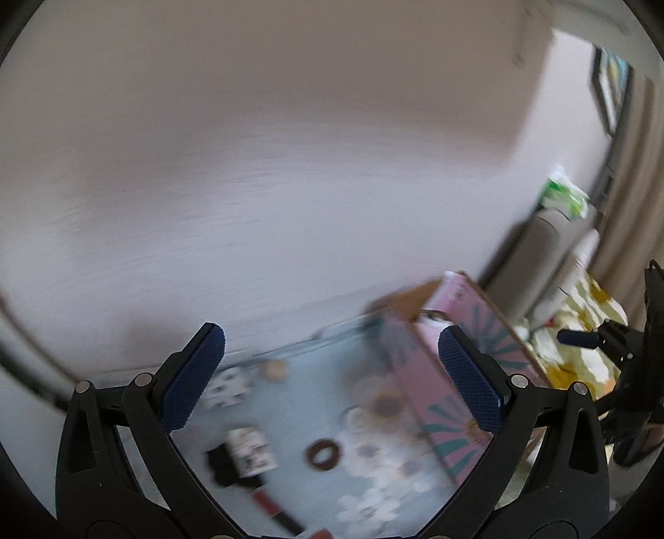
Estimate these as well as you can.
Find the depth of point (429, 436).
30.4 cm

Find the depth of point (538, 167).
39.2 cm

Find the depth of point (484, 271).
56.5 cm

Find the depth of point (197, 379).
8.2 cm

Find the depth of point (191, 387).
7.7 cm

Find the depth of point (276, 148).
18.2 cm

